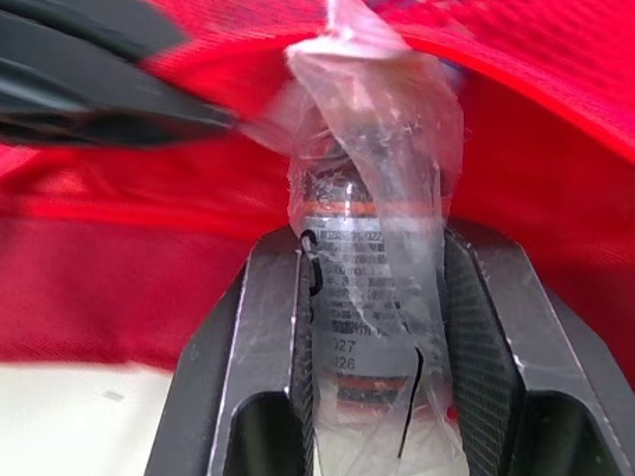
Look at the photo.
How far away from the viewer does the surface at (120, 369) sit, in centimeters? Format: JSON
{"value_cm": 13.2}
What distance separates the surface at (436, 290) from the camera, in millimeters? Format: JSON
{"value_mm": 81}
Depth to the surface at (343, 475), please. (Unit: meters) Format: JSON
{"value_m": 0.093}
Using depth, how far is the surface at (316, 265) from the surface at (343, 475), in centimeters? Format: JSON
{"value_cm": 3.8}
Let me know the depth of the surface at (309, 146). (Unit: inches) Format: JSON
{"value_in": 3.3}
